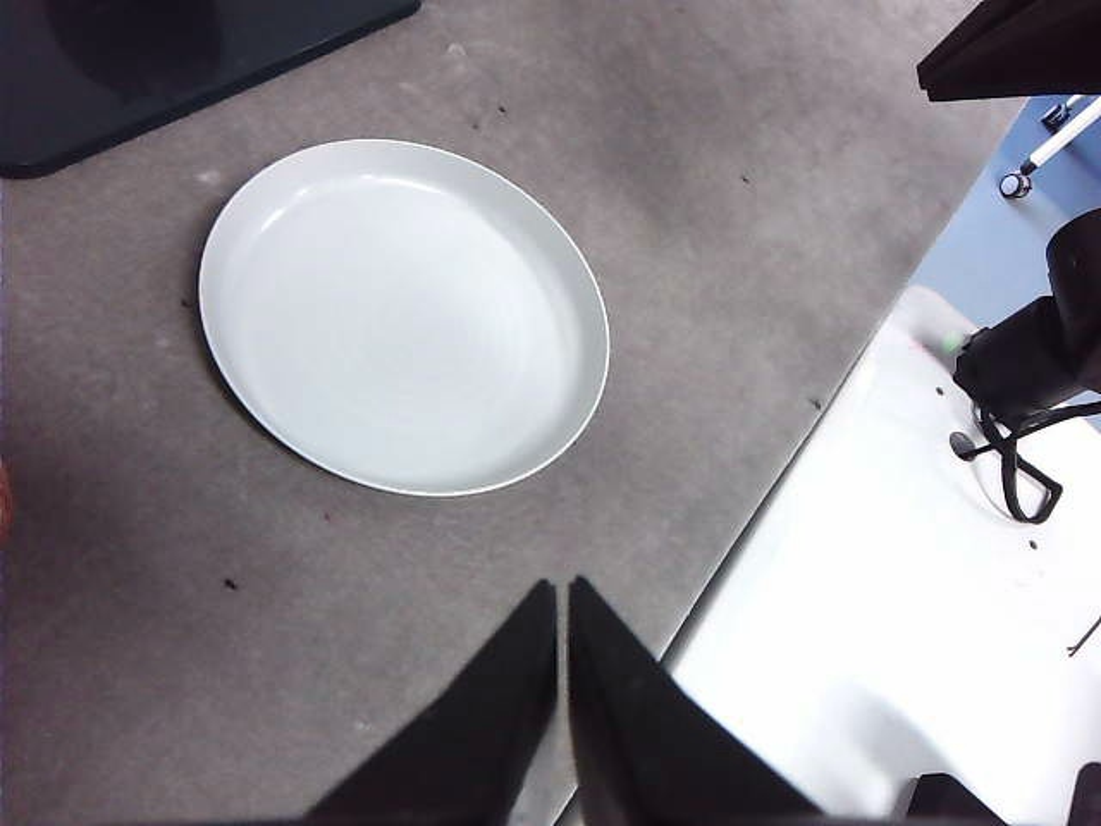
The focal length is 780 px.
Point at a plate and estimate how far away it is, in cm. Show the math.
Position in the image: (406, 322)
Edges: (215, 223), (594, 412)
Size in the image = √((594 − 215)² + (412 − 223)²) = 424 px
Real size ≈ 18.7 cm
Depth = focal length × real size / size in the image = 780 × 18.7 / 424 = 34.4 cm
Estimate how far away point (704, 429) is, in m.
0.416
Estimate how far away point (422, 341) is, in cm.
36.8
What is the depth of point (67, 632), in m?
0.270
